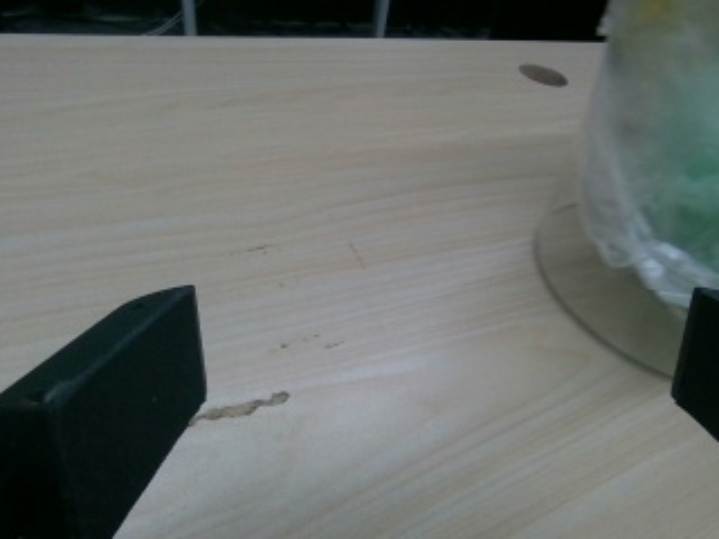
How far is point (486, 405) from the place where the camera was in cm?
19.5

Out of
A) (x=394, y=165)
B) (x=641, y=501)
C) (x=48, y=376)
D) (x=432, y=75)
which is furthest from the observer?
(x=432, y=75)

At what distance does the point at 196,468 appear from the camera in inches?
6.46

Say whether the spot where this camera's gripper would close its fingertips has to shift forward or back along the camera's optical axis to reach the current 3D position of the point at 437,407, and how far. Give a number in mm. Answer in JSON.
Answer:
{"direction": "forward", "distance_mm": 79}

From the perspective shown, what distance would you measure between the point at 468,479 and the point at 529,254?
0.138 m

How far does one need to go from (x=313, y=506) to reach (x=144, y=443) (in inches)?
4.00

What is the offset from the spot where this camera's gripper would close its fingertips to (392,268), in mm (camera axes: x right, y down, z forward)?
(-1, -8, 131)

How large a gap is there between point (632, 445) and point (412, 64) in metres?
0.361

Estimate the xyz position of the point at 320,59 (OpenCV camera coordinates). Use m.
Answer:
(-0.032, -0.177, 0.412)

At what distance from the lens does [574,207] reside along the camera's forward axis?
1.010ft

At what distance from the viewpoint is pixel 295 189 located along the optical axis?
27.8cm

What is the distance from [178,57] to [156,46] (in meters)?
0.025

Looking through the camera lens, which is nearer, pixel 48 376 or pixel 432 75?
pixel 48 376

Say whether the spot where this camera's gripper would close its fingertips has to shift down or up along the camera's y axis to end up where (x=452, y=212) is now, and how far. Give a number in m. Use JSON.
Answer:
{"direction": "up", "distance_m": 0.041}

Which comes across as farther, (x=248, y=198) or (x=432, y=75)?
(x=432, y=75)

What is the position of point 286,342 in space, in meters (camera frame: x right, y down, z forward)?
(-0.030, 0.030, 0.204)

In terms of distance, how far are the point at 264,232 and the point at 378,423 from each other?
115 mm

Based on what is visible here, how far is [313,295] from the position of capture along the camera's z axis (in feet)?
0.737

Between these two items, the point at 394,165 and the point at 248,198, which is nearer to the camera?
the point at 248,198

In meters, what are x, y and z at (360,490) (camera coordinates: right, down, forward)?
(0.001, 0.075, 0.166)

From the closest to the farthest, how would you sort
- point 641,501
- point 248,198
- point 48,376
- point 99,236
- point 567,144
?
point 48,376
point 641,501
point 99,236
point 248,198
point 567,144

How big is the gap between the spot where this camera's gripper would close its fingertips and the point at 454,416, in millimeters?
95

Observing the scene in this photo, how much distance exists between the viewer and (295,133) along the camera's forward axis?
0.321 meters

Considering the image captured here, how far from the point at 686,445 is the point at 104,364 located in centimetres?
22.0

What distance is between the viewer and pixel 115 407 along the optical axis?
0.069m

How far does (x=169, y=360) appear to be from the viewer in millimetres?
82

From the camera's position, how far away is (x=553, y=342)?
223mm
